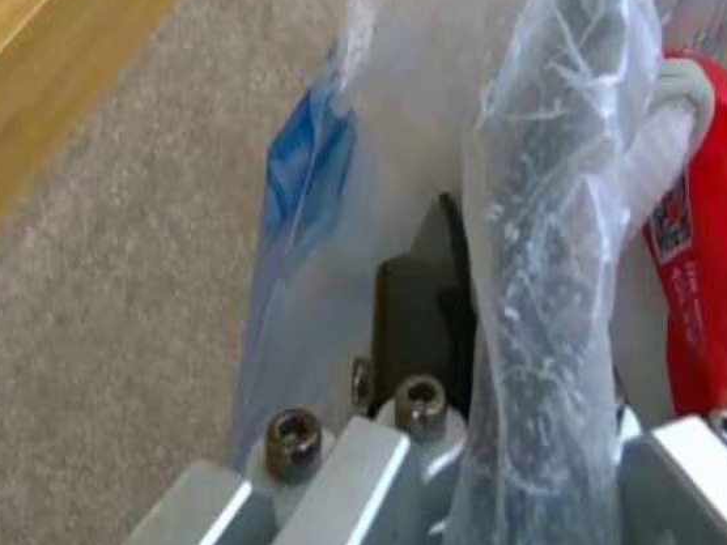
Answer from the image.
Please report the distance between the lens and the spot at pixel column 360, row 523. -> 7.9 cm
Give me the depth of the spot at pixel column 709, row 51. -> 15.3 cm
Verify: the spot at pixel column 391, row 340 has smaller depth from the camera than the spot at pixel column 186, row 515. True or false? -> False
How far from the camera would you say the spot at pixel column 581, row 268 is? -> 8.9 cm
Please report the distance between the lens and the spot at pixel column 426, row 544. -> 9.5 cm
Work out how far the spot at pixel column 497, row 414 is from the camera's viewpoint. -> 9.0 cm
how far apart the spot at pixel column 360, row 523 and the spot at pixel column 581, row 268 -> 4.0 cm
